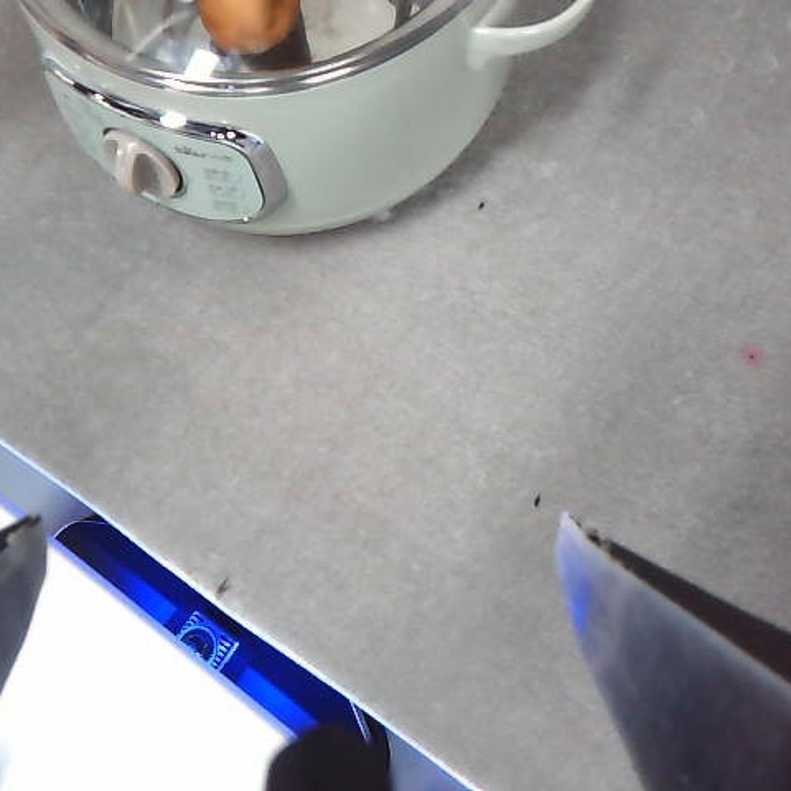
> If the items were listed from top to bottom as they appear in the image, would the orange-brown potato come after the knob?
No
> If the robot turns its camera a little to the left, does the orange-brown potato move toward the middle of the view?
Yes
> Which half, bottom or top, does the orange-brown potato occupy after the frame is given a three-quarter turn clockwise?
Bottom
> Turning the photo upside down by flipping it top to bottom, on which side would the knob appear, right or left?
Left
